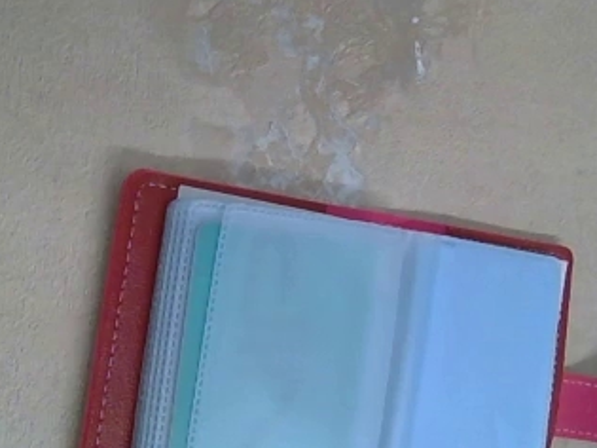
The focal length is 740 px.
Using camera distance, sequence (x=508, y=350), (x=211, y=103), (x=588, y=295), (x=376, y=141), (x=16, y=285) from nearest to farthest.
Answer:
(x=16, y=285) → (x=211, y=103) → (x=376, y=141) → (x=508, y=350) → (x=588, y=295)

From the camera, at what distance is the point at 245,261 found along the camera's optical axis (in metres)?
0.17

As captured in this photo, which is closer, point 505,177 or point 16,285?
point 16,285

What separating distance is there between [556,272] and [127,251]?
14.3 centimetres

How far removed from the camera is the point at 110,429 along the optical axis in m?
0.17

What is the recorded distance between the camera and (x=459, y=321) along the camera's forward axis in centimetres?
22.1

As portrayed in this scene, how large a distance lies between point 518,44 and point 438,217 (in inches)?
2.55

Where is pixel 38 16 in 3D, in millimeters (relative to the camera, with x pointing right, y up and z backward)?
(-57, 46, -159)

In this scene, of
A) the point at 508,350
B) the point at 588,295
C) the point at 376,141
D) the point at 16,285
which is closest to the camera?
the point at 16,285

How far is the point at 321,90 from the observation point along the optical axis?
20.0 centimetres

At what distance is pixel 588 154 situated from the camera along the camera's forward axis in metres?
0.26

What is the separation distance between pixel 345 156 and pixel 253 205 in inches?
1.57

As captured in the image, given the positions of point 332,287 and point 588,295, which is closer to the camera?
point 332,287

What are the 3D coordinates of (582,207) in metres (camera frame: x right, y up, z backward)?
(0.099, 0.006, -0.262)

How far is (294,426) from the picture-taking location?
0.18m

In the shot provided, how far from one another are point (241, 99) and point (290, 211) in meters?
0.03

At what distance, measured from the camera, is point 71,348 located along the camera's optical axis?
16.7cm

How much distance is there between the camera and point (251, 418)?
17.8cm

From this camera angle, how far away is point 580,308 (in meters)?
0.26

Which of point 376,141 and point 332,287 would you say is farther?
point 376,141

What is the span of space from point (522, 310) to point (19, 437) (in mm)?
152

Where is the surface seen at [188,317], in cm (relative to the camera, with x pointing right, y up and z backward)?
(-2.5, -2.1, -16.8)
